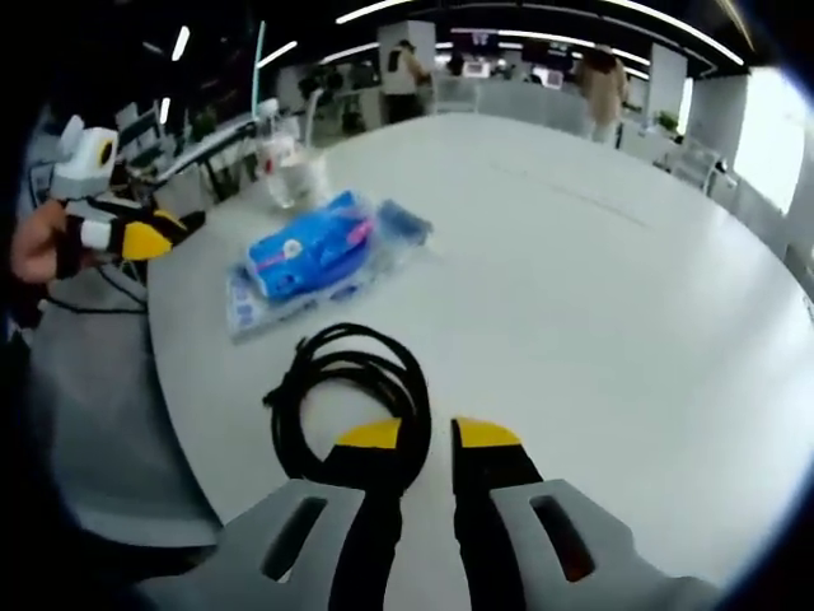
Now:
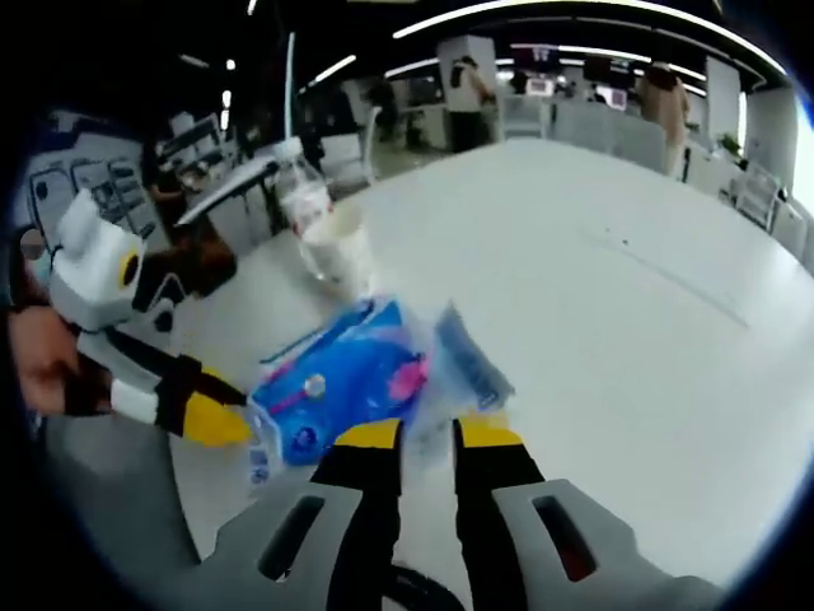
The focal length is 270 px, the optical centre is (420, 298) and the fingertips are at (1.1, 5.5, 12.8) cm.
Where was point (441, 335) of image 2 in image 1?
[382, 214]
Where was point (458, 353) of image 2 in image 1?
[393, 217]
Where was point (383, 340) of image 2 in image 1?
[340, 215]
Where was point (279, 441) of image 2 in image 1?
[263, 289]
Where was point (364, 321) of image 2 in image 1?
[327, 205]
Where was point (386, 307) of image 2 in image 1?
[342, 194]
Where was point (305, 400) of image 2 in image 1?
[285, 258]
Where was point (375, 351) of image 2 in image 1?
[335, 222]
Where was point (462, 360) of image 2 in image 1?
[395, 220]
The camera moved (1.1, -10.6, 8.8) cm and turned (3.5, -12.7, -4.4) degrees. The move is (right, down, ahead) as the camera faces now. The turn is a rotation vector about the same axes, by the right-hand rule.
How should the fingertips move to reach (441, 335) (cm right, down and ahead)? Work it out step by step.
Match in image 1: (382, 214)
Lens distortion: small
Without the rotation = (382, 214) rotated by (-3.5, 12.7, 4.4) degrees = (448, 232)
Parallax in y = 232 - 335 = -103 px
Pixels from centre = 232 - 298 = -66 px
Depth = (focal length × move down - pixels from centre × move ahead) / parallax = (270 × (-10.6) - (-66) × 8.8) / (-103) = (-2862 - (-580.8)) / (-103) = -2281.2 / (-103) = 22.1 cm
Right of the camera = (x - centre x) × depth / focal length = (441 - 420) × 22.1 / 270 = 1.7 cm
Down from the camera = (y - centre y) × depth / focal length = (335 - 298) × 22.1 / 270 = 3.0 cm
From the fingertips = (right, down, depth) - fingertips = (1.7, 3.0, 22.1) - (1.1, 5.5, 12.8) = (0.6, -2.5, 9.3) cm
If I closed now, would that point be between the fingertips? no
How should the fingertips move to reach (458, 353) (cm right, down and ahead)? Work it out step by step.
Match in image 1: (393, 217)
Lens distortion: small
Without the rotation = (393, 217) rotated by (-3.5, 12.7, 4.4) degrees = (459, 235)
Parallax in y = 235 - 353 = -118 px
Pixels from centre = 235 - 298 = -63 px
Depth = (focal length × move down - pixels from centre × move ahead) / parallax = (270 × (-10.6) - (-63) × 8.8) / (-118) = (-2862 - (-554.4)) / (-118) = -2307.6 / (-118) = 19.6 cm
Right of the camera ≈ 2.9 cm
Down from the camera ≈ 4.1 cm
From the fingertips = (right, down, depth) - fingertips = (2.9, 4.1, 19.6) - (1.1, 5.5, 12.8) = (1.8, -1.4, 6.8) cm
If I closed now, would that point be between the fingertips? no
